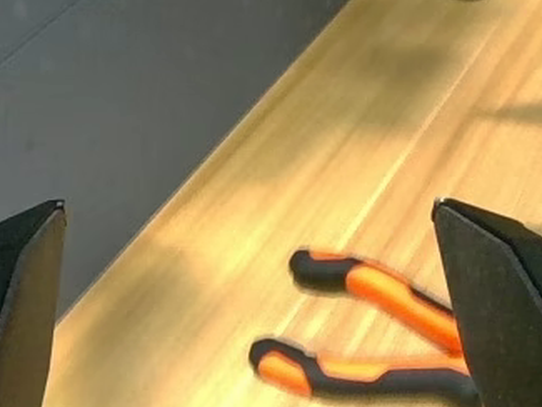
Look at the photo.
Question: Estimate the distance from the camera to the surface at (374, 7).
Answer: 17.9 inches

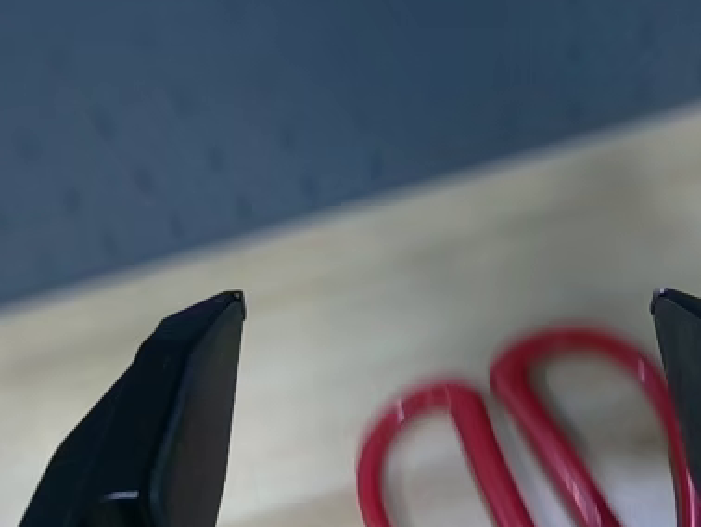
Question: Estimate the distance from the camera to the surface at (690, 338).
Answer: 4.4 inches

